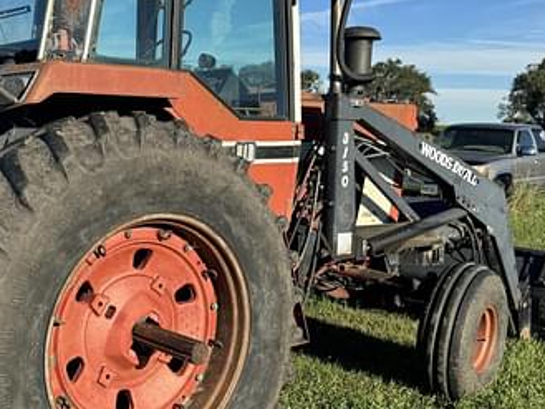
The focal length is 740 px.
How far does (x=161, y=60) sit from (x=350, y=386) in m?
2.22

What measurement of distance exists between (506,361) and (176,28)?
310 centimetres

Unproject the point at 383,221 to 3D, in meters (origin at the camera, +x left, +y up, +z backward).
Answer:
(-0.72, -0.11, -4.99)

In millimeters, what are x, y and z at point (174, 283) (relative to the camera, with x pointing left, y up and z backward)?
(414, -336, -3086)

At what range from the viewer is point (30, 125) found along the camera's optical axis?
2989mm

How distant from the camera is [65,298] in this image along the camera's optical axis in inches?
106

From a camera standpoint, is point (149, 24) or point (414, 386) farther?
point (414, 386)

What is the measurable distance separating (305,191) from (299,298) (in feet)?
2.62

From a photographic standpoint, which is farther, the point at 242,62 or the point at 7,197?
the point at 242,62

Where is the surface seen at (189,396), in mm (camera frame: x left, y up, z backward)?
(354, -817, -3117)

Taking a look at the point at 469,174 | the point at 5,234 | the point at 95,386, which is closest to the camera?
the point at 5,234

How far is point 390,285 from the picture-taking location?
4.95m

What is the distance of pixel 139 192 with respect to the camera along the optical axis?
2.70 m

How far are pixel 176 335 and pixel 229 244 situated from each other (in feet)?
1.42

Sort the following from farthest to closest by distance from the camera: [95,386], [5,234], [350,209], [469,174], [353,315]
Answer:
[353,315]
[469,174]
[350,209]
[95,386]
[5,234]

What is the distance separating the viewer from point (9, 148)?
2.49 meters

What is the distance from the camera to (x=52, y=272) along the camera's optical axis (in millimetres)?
2425

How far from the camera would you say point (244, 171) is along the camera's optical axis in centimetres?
316

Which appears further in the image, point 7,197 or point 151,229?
point 151,229

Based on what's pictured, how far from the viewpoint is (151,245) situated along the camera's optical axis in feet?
9.74

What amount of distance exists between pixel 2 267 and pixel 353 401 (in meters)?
2.43

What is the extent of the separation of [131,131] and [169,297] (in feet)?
2.52

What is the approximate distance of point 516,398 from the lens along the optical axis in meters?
4.34
